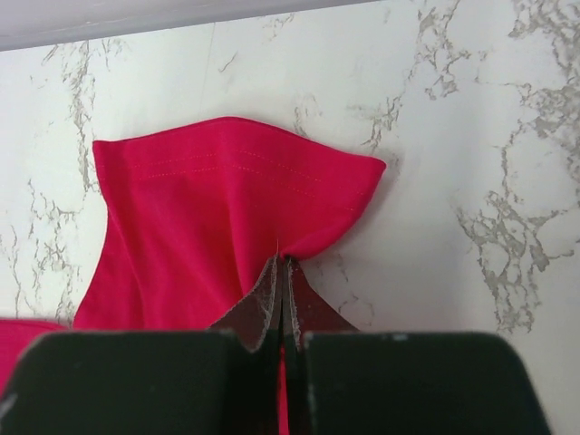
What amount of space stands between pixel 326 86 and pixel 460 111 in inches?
2.37

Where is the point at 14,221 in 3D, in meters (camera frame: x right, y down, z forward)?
(-0.184, 0.002, 0.236)

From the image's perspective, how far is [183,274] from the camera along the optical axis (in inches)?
6.89

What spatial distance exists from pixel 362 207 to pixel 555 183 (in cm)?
7.0

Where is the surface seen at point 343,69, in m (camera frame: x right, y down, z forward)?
(0.026, -0.070, 0.165)

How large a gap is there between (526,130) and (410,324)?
0.087 metres

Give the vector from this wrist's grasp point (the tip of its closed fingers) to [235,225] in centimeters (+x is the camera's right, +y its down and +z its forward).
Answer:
(-2.3, -1.8, 1.5)

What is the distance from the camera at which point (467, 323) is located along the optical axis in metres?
0.132

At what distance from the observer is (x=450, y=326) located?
0.134 meters

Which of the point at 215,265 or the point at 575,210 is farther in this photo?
the point at 215,265

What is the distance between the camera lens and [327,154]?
0.519 feet

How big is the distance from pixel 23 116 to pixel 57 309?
14.3 cm

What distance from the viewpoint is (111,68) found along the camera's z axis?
0.733ft

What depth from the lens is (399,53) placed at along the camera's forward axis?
0.156m

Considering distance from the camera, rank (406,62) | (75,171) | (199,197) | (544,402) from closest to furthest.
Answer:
(544,402)
(406,62)
(199,197)
(75,171)

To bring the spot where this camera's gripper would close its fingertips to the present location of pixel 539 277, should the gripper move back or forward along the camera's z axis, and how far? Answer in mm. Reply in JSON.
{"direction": "back", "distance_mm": 23}

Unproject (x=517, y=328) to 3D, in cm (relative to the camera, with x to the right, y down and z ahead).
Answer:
(8.2, 4.0, 12.6)

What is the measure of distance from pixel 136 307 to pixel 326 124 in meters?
0.134

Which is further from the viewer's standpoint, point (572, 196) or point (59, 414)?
point (572, 196)

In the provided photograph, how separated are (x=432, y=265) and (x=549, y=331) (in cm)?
4.4

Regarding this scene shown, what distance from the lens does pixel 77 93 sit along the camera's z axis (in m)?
0.231

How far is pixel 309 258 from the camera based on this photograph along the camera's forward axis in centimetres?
15.8

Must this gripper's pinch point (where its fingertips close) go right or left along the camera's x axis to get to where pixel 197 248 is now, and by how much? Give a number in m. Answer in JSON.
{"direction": "left", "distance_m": 0.042}

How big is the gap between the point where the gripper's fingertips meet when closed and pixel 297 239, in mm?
15

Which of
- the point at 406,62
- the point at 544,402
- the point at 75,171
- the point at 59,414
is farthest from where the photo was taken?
the point at 75,171

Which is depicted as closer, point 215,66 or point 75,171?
point 215,66

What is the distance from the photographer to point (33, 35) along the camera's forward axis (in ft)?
0.830
